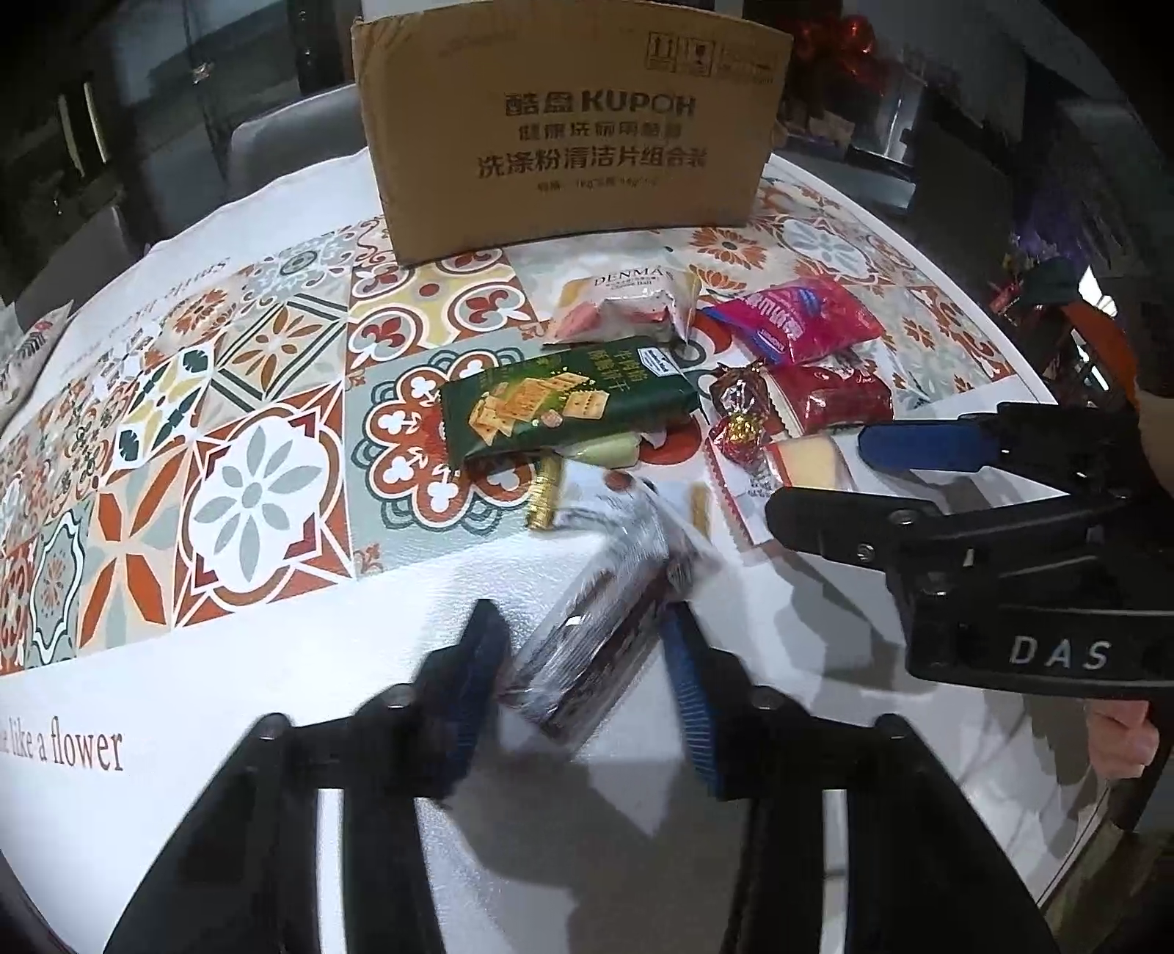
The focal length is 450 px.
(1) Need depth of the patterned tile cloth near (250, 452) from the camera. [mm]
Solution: 155 millimetres
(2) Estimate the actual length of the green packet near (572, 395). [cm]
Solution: 8.3 centimetres
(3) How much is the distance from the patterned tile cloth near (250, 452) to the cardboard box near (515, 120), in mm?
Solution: 197 millimetres
